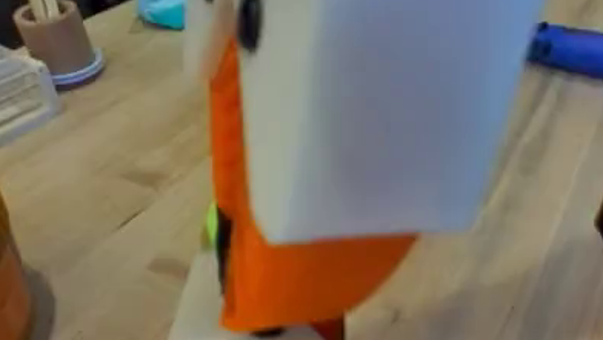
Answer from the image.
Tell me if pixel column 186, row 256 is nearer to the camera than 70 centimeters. yes
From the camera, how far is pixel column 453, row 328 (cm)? 34.3
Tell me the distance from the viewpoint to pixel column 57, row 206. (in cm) 44.2
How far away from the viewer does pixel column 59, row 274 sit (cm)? 38.7
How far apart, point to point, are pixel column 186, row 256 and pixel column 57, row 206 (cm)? 11.9
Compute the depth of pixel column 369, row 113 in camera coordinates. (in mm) 80
